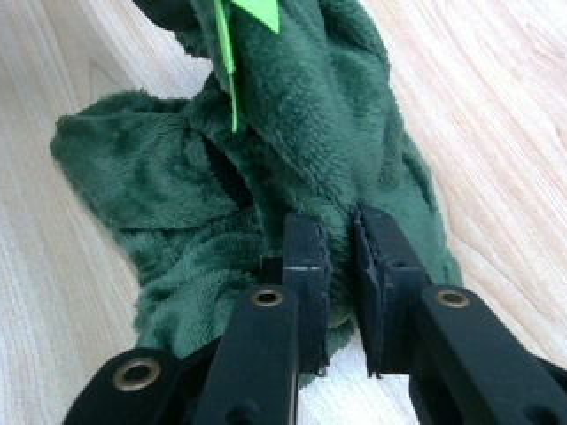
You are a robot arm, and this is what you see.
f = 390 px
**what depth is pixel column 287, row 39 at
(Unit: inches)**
3.3 inches

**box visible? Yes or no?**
no

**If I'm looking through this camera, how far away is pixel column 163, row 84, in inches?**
8.3 inches

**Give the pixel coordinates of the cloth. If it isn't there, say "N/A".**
column 282, row 169

